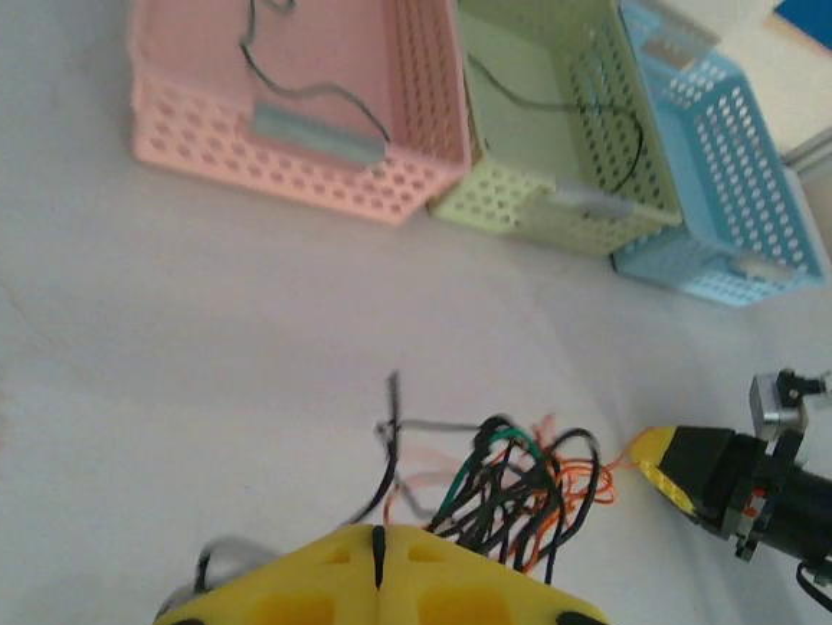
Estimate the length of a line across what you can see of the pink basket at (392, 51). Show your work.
Physical size ~ 20.8 cm
Opposite edges: (136, 112), (465, 112)
Size in the image = 465 - 136 = 329 px
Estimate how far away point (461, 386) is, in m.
0.399
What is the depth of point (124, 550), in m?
0.272
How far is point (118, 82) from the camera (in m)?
0.366
